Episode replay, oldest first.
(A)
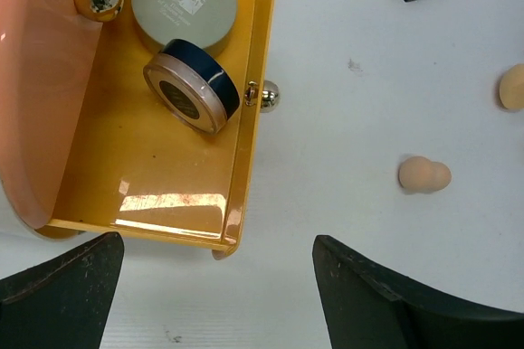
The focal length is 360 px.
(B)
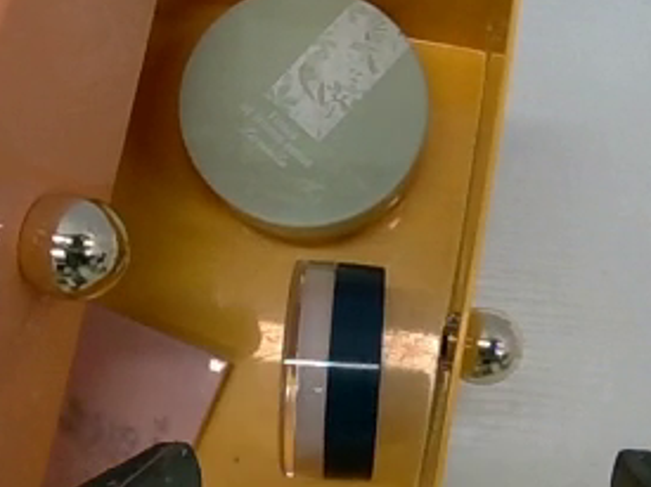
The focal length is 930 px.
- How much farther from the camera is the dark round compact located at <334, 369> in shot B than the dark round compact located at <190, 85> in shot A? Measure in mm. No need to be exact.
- 32 mm
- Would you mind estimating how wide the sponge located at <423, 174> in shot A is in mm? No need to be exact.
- 38 mm
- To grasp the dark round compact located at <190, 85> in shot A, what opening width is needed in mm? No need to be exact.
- 58 mm
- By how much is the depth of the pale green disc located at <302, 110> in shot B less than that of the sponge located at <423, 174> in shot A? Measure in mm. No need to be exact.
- 90 mm
